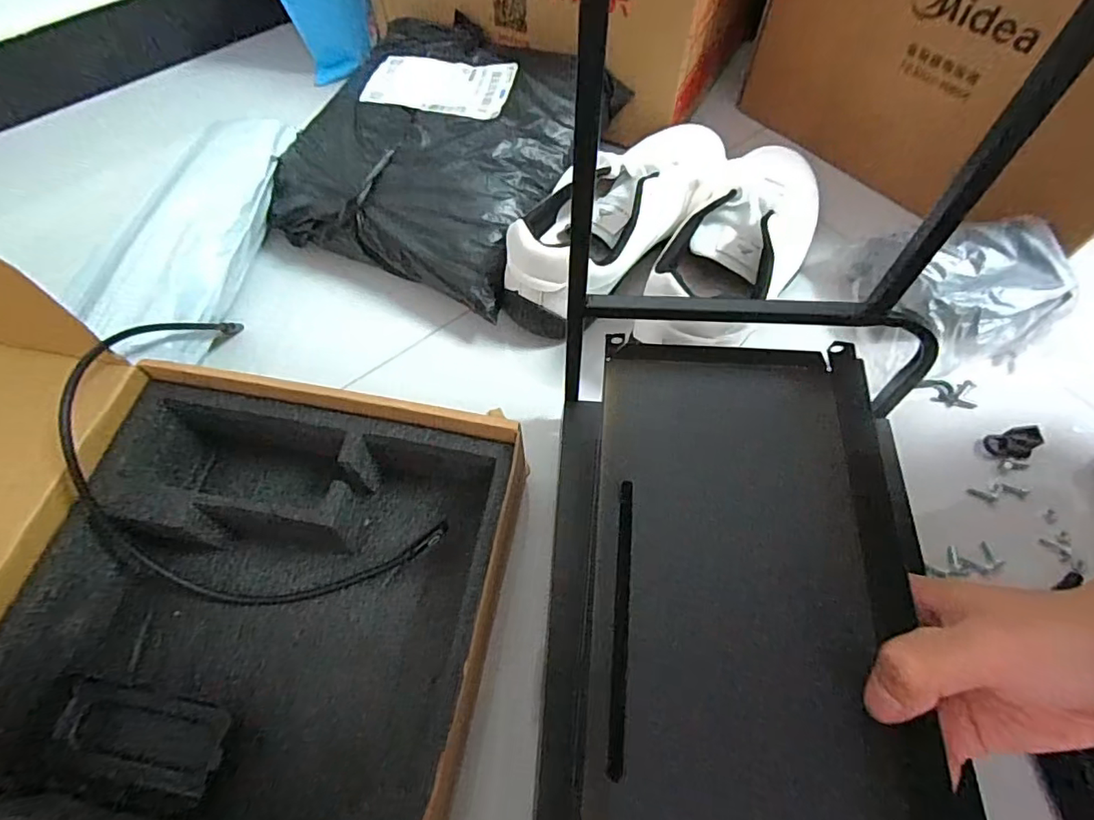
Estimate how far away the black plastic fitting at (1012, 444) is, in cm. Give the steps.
Edge pixels: (985, 452), (1042, 435)
Actual span ≈ 4.4 cm
Span in pixels = sqrt((1042 - 985)^2 + (452 - 435)^2) = 59 px
Focal length ≈ 550 px
Depth = focal length * actual span / span in pixels = 550 * 4.4 / 59 = 41.0 cm
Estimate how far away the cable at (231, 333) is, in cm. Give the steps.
Edge pixels: (88, 349), (339, 592)
Actual span ≈ 22.2 cm
Span in pixels = sqrt((339 - 88)^2 + (592 - 349)^2) = 349 px
Depth = focal length * actual span / span in pixels = 550 * 22.2 / 349 = 35.0 cm
